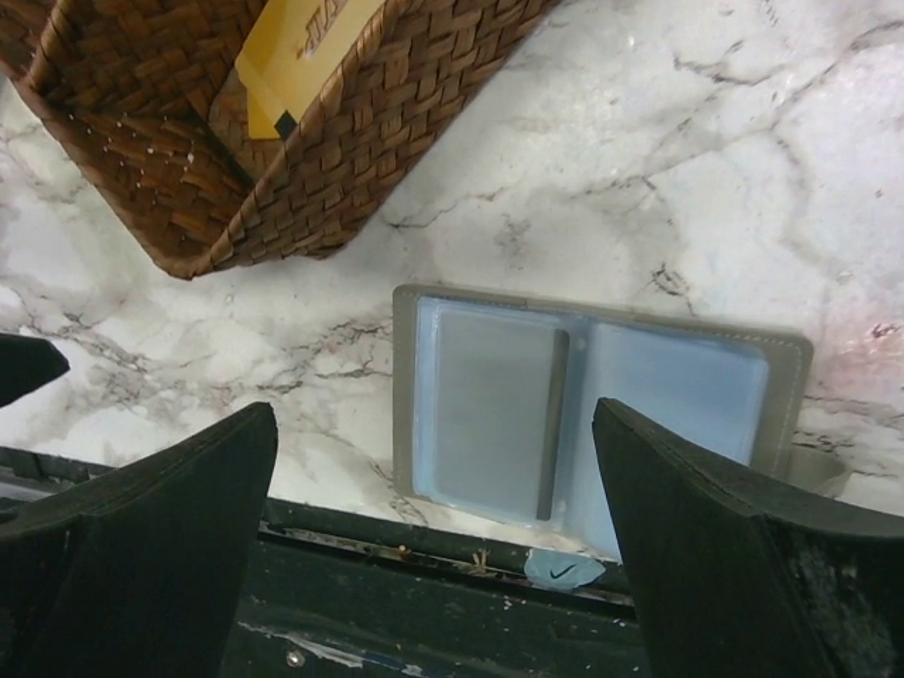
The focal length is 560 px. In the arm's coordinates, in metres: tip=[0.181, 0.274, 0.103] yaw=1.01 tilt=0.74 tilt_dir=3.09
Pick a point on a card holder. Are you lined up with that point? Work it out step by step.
Card holder: at (500, 382)
Where the gripper would land if lowered vertically: (521, 347)
Offset right in the picture ≈ -0.009 m
Offset up in the picture ≈ -0.015 m
Picture right, in the arm's axes = (cos(yaw), sin(yaw)) = (cos(1.01), sin(1.01)) = (0.532, 0.847)
Picture up, in the arm's axes = (-sin(yaw), cos(yaw)) = (-0.847, 0.532)
Move = offset right × picture right + offset up × picture up = -0.009 × (0.532, 0.847) + (-0.015) × (-0.847, 0.532) = (0.008, -0.016) m
Goal = tip + move = (0.181, 0.274) + (0.008, -0.016) = (0.189, 0.258) m
Length of the move = √(0.008² + (-0.016)²) = 0.018 m
Lined up (within 0.02 m)? 0.018 < 0.02, so yes
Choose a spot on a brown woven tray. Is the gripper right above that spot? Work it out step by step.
Brown woven tray: at (130, 81)
Where the gripper would land if lowered vertically: (521, 347)
Offset right in the picture ≈ -0.148 m
Offset up in the picture ≈ 0.104 m
Picture right, in the arm's axes = (cos(yaw), sin(yaw)) = (cos(1.01), sin(1.01)) = (0.532, 0.847)
Picture up, in the arm's axes = (-sin(yaw), cos(yaw)) = (-0.847, 0.532)
Move = offset right × picture right + offset up × picture up = -0.148 × (0.532, 0.847) + 0.104 × (-0.847, 0.532) = (-0.167, -0.070) m
Goal = tip + move = (0.181, 0.274) + (-0.167, -0.070) = (0.014, 0.204) m
Length of the move = √((-0.167)² + (-0.070)²) = 0.181 m
Lined up (within 0.02 m)? 0.181 ≥ 0.02, so no
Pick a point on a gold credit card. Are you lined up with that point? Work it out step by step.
Gold credit card: at (300, 41)
Where the gripper would land if lowered vertically: (521, 347)
Offset right in the picture ≈ -0.095 m
Offset up in the picture ≈ 0.121 m
Picture right, in the arm's axes = (cos(yaw), sin(yaw)) = (cos(1.01), sin(1.01)) = (0.532, 0.847)
Picture up, in the arm's axes = (-sin(yaw), cos(yaw)) = (-0.847, 0.532)
Move = offset right × picture right + offset up × picture up = -0.095 × (0.532, 0.847) + 0.121 × (-0.847, 0.532) = (-0.153, -0.016) m
Goal = tip + move = (0.181, 0.274) + (-0.153, -0.016) = (0.028, 0.258) m
Length of the move = √((-0.153)² + (-0.016)²) = 0.154 m
Lined up (within 0.02 m)? 0.154 ≥ 0.02, so no
